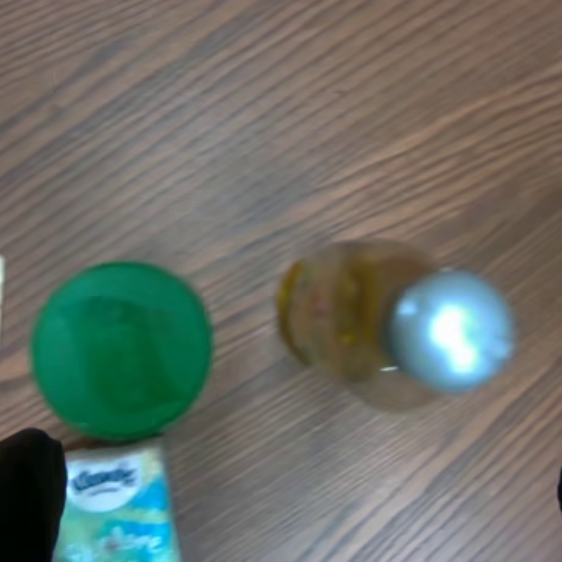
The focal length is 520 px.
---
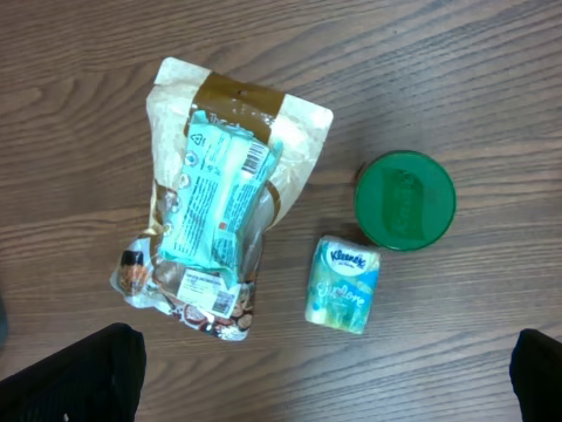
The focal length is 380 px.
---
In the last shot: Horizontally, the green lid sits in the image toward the right.
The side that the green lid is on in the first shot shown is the left.
